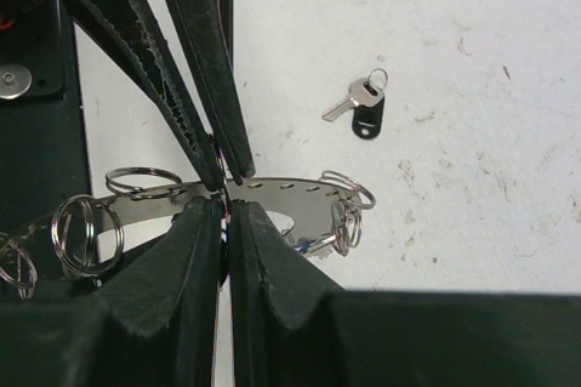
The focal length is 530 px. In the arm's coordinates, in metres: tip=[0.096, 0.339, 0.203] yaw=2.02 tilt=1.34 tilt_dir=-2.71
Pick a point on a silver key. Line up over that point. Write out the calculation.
Silver key: at (358, 98)
Where the gripper would land: (224, 210)
Error right in the picture ≈ 0.120 m
Error up in the picture ≈ 0.165 m
Picture right, in the arm's axes = (cos(yaw), sin(yaw)) = (cos(2.02), sin(2.02)) = (-0.434, 0.901)
Picture up, in the arm's axes = (-sin(yaw), cos(yaw)) = (-0.901, -0.434)
Move = error right * picture right + error up * picture up = 0.120 * (-0.434, 0.901) + 0.165 * (-0.901, -0.434) = (-0.201, 0.037) m
New position = tip + move = (0.096, 0.339) + (-0.201, 0.037) = (-0.105, 0.376) m
Distance to move = sqrt((-0.201)^2 + 0.037^2) = 0.204 m
Lined up to begin with (within 0.02 m)? 0.204 >= 0.02, so no
